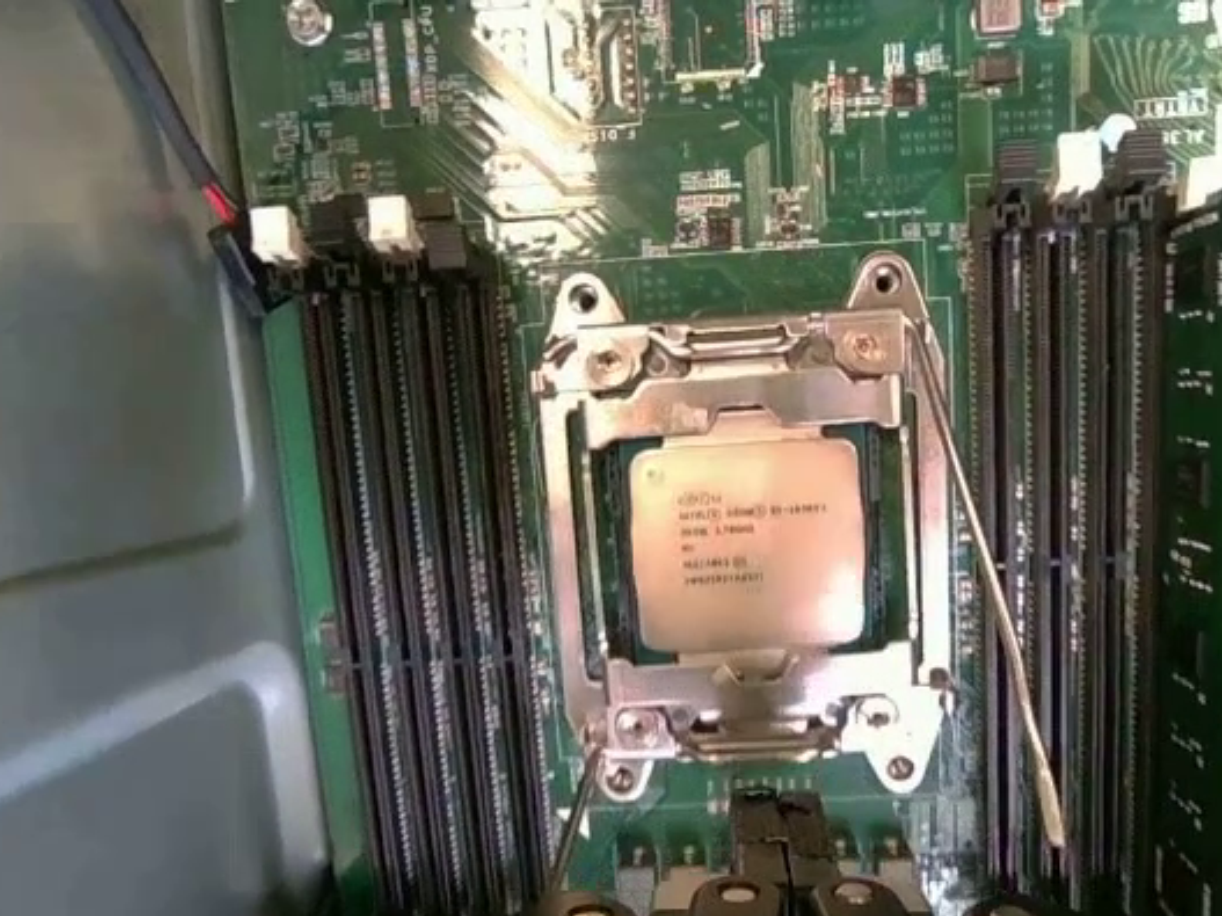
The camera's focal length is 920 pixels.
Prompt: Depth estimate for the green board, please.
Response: 166 mm.

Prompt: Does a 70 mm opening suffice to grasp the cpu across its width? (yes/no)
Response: Yes.

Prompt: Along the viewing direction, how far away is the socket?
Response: 176 mm.

